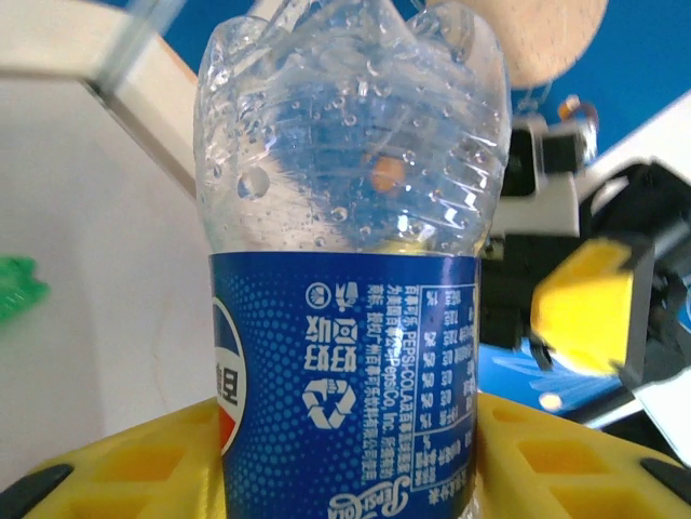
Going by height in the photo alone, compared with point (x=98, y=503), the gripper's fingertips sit higher.
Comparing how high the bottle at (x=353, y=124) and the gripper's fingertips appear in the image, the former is higher.
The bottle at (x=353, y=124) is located 0.062 m from the end effector's fingertips.
